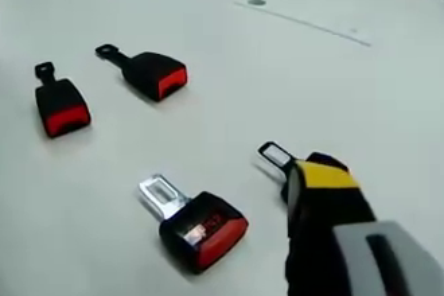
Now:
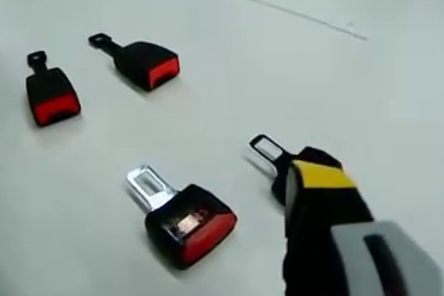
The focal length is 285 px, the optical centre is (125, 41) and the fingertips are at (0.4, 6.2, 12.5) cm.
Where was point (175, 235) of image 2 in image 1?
[190, 241]
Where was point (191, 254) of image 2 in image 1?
[205, 259]
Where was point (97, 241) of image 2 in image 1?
[110, 249]
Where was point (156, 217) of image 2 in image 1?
[170, 224]
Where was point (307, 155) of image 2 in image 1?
[313, 159]
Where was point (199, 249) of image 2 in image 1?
[213, 254]
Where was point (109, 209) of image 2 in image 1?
[121, 217]
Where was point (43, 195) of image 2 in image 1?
[55, 205]
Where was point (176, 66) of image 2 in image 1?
[184, 76]
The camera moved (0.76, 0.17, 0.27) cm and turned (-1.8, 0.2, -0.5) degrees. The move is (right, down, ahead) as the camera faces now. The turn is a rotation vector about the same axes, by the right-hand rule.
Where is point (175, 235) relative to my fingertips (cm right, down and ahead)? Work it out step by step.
In image 1: (190, 241)
Lens distortion: too large to triangulate
Depth by eye ≈ 14.3 cm
Right of the camera ≈ 3.1 cm
Down from the camera ≈ 11.9 cm
Offset = (right, down, depth) - fingertips = (3.1, 11.9, 14.3) - (0.4, 6.2, 12.5) = (2.7, 5.7, 1.8) cm
Between the fingers? no
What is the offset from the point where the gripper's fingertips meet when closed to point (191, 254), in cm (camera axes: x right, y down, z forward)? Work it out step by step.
In image 1: (205, 259)
Lens distortion: too large to triangulate
Depth by eye ≈ 13.4 cm
Right of the camera ≈ 4.0 cm
Down from the camera ≈ 13.1 cm
Offset = (right, down, depth) - fingertips = (4.0, 13.1, 13.4) - (0.4, 6.2, 12.5) = (3.6, 6.9, 0.9) cm
Between the fingers? no
